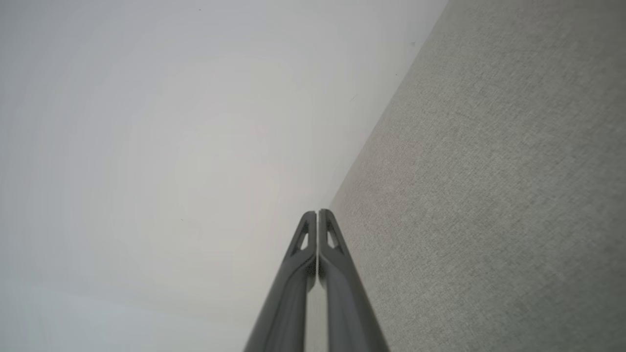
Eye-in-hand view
[request] The point at (x=109, y=177) farther than the point at (x=460, y=237) by in metres? A rough figure will do. Reply in plain English.
[reply] 0.42 m behind.
[request] The point at (x=41, y=174) farther than the point at (x=478, y=132) by in metres? A rough figure will do. Reply in plain English.
[reply] That's about 0.37 m.
[request] i need the depth for the point at (x=208, y=211)
[metres] A rough figure will do. Reply in plain English.
[reply] Depth: 0.69 m.
[request] Quick one: depth of the point at (x=581, y=101) in metres? A rough figure will do. Reply in plain English.
[reply] That's 0.13 m.
[request] please estimate depth for the point at (x=525, y=215)
[metres] A rough figure will do. Reply in plain English.
[reply] The depth is 0.14 m.
[request] How far apart, point to point, are the point at (x=109, y=177) and the point at (x=478, y=132) in metres? A rough figure will do. Reply in plain English.
[reply] About 0.76 m, straight-line.
